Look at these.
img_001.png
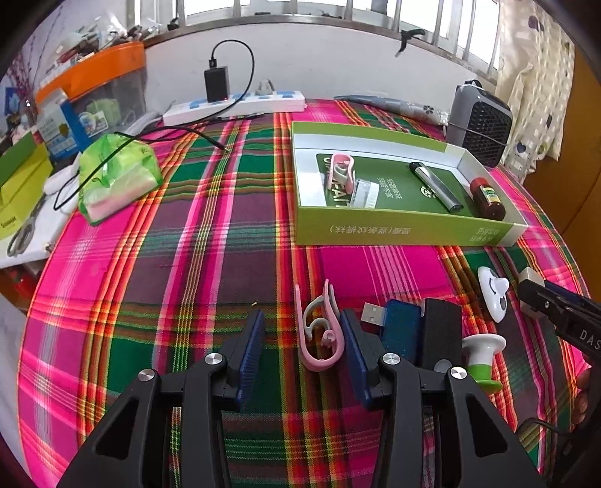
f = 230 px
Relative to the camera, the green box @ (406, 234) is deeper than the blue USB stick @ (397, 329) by 4.4cm.
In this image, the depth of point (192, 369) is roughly 6.8cm.
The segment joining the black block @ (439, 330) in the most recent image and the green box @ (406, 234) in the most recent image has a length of 7.5cm.
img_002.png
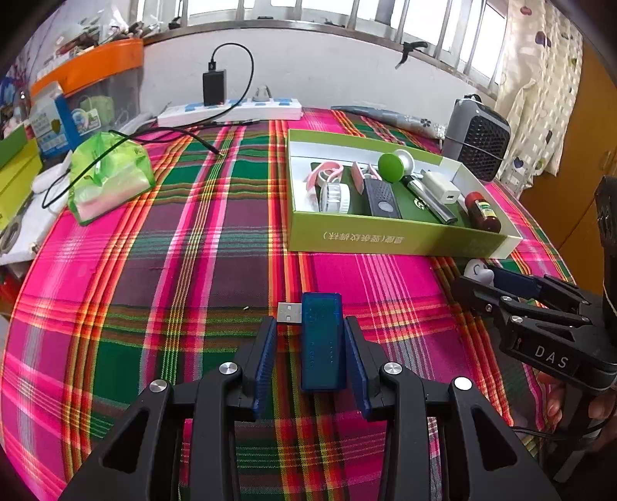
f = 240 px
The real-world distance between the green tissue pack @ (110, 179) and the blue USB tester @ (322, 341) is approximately 21.3cm.
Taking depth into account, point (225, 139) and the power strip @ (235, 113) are 8.8cm apart.
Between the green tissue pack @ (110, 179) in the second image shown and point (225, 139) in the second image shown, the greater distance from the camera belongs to point (225, 139) in the second image shown.
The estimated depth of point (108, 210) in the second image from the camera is 16.4cm.
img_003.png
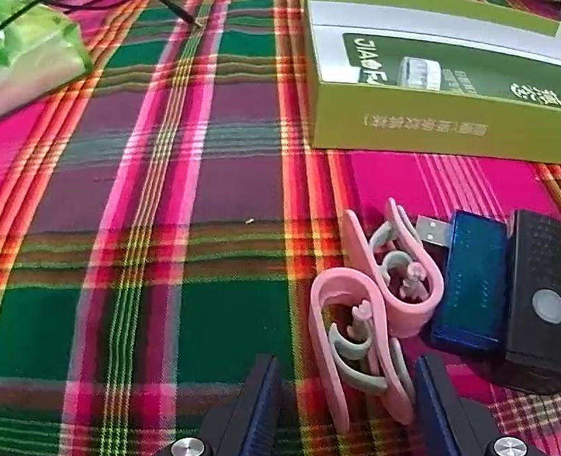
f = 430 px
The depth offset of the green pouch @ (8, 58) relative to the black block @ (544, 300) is 7.9cm.
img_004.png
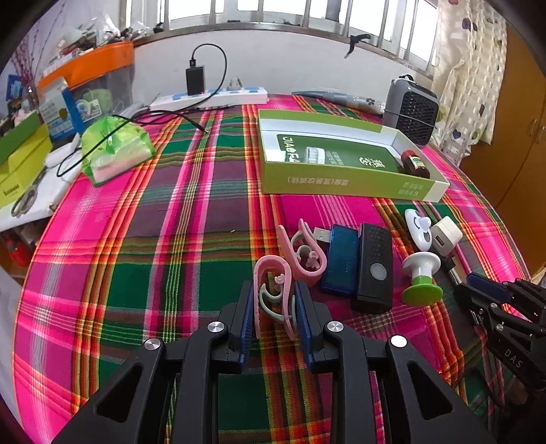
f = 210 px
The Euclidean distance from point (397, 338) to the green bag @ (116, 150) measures 28.3cm.
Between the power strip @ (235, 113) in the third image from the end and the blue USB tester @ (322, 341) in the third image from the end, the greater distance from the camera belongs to the power strip.
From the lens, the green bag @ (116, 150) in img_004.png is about 17.6cm away.
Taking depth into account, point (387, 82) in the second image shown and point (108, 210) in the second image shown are 68.0cm apart.
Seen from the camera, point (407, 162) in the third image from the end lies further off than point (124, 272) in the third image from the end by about 9.9cm.
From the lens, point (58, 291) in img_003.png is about 14.4cm away.
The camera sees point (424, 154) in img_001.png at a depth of 24.2cm.
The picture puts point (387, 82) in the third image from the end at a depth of 48.4cm.
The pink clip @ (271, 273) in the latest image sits 12.9cm from the camera.
